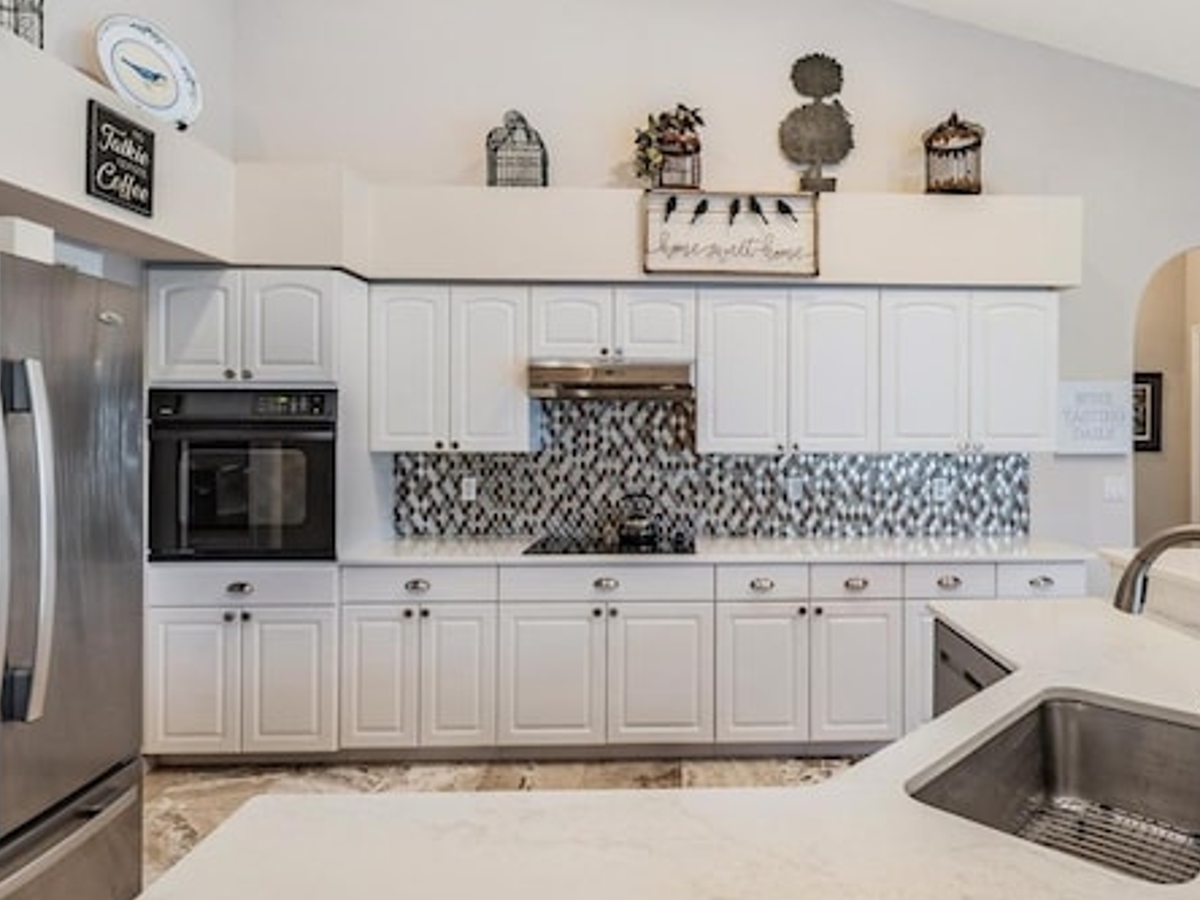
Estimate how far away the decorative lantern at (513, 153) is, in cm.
344.9
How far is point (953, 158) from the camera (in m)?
3.480
